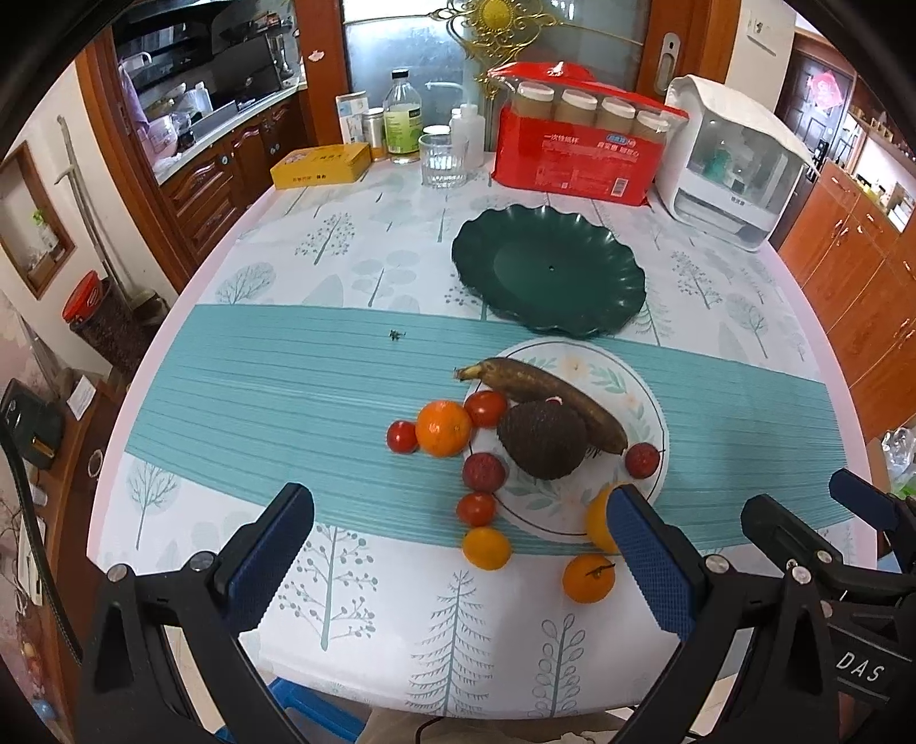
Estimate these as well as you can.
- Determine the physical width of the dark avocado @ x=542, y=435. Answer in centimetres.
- About 6.0 centimetres
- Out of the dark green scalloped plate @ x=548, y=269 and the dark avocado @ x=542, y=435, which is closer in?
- The dark avocado
